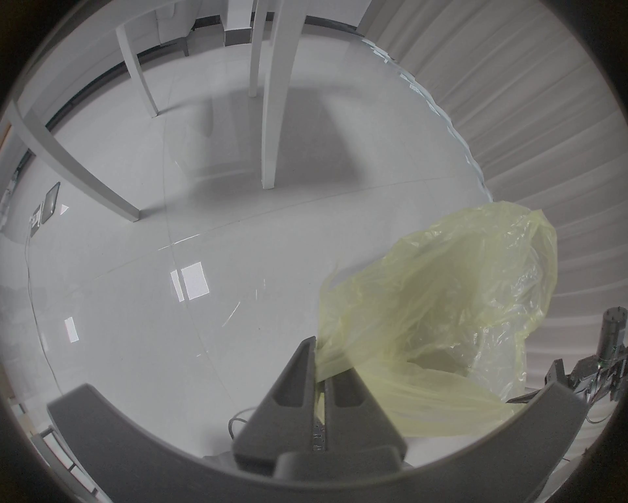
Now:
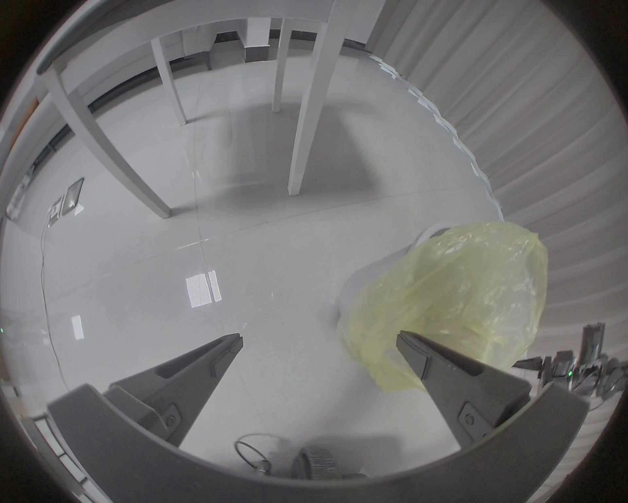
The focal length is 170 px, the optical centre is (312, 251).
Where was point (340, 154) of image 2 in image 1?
[321, 141]
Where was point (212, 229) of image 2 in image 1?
[182, 230]
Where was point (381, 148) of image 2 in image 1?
[368, 134]
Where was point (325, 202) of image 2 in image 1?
[304, 195]
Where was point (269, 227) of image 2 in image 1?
[242, 225]
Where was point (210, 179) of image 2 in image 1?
[180, 175]
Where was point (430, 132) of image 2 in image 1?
[422, 119]
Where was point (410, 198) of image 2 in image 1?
[399, 189]
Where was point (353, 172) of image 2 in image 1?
[335, 160]
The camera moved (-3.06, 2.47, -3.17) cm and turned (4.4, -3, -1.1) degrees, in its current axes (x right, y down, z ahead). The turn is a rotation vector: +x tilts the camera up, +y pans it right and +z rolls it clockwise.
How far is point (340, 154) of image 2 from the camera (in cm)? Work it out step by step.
In image 1: (321, 141)
Lens distortion: too large to triangulate
Estimated depth ≈ 49.5 cm
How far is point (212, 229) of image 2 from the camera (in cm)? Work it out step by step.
In image 1: (182, 230)
Lens distortion: too large to triangulate
Estimated depth ≈ 35.6 cm
